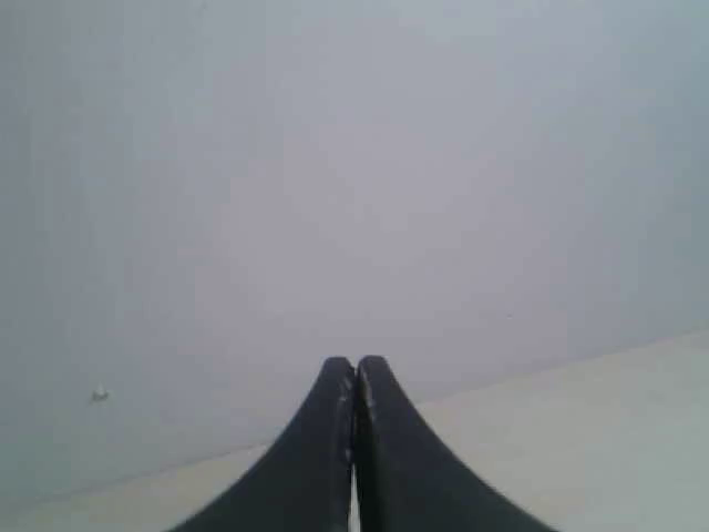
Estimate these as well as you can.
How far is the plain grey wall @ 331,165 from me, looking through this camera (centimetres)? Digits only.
65.6

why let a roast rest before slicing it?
Resting helps the meat hold on to its juices when it's cut.

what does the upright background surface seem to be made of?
It looks like a painted wall or panel, though the blur makes it hard to be sure.

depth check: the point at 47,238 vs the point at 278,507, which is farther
point at 47,238

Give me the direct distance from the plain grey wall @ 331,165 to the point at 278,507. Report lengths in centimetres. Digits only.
60.3

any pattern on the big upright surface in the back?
No, it looks plain

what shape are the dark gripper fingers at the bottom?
They are wedge-shaped, narrowing toward the tips at the top.

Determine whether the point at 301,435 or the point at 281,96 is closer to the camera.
point at 301,435

